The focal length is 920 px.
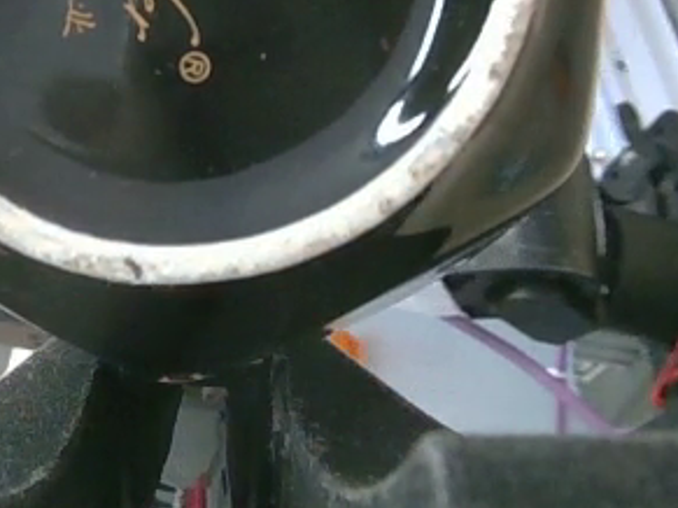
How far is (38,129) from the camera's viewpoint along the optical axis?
8.1cm

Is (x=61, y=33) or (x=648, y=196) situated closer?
(x=61, y=33)

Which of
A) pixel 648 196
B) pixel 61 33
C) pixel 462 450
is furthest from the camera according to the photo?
pixel 648 196

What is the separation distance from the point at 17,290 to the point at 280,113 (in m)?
0.03

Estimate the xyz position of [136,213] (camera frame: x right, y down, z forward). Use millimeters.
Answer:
(-18, -4, 80)

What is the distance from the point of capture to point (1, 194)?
0.249ft

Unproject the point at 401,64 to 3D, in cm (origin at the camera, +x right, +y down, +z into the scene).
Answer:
(0.6, -1.7, 8.4)

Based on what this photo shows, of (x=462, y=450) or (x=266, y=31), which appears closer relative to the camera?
(x=462, y=450)

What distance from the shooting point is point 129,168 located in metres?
0.08

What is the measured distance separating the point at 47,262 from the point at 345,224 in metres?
0.03

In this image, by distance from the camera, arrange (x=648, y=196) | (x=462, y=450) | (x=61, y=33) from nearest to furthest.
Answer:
(x=462, y=450), (x=61, y=33), (x=648, y=196)

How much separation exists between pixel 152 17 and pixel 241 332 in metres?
0.03

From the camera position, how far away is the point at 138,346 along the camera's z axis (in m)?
0.08

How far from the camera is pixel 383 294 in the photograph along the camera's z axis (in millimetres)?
85

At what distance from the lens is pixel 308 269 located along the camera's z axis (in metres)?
0.08

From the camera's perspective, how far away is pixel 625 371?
54.6 cm

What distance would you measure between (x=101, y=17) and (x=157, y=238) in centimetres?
2.1

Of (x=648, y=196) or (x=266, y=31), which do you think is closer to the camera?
(x=266, y=31)

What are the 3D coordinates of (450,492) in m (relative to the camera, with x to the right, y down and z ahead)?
(0.004, 0.009, 0.035)

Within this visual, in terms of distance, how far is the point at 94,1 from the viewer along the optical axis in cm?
7.9

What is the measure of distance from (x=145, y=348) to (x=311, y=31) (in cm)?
3.3

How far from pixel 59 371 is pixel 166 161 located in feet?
0.09

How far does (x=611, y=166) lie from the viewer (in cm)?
57.5
